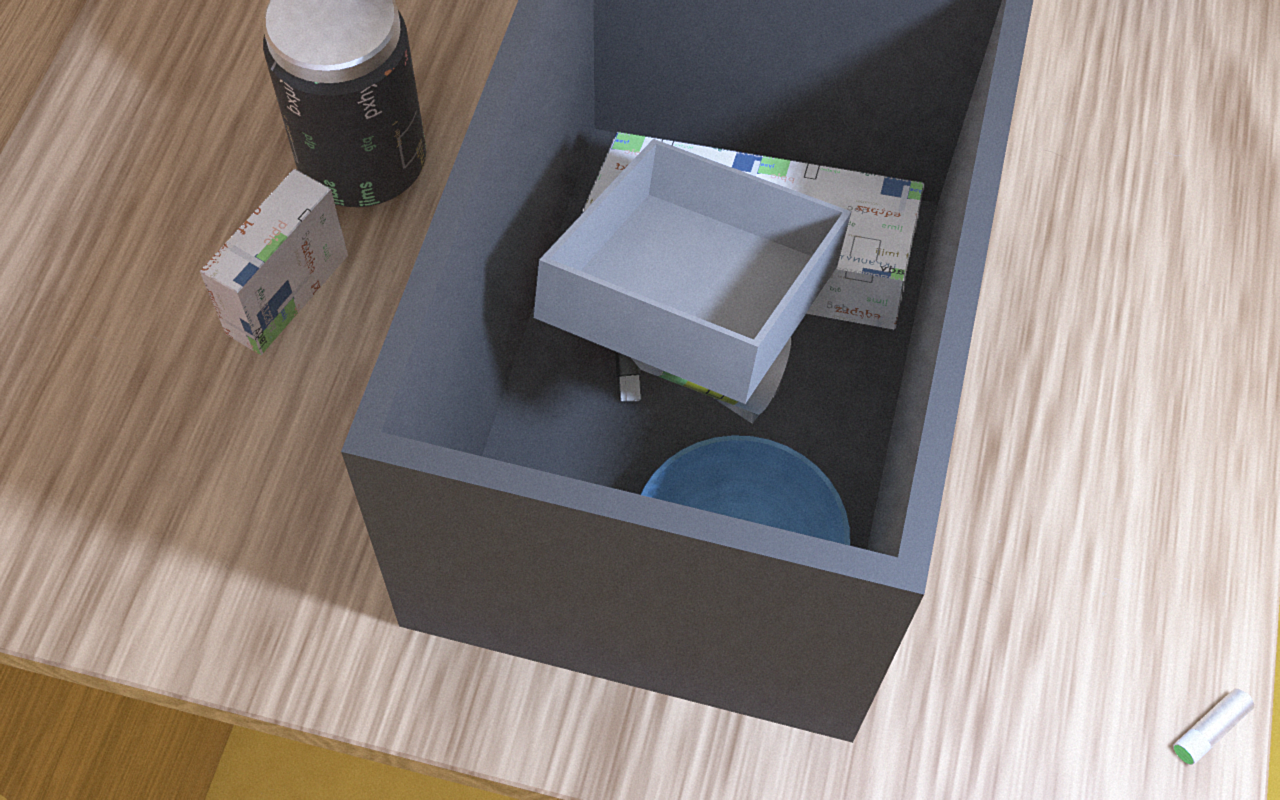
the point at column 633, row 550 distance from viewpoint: 0.703 m.
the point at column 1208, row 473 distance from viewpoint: 0.940 m.
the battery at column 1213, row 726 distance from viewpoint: 0.851 m.
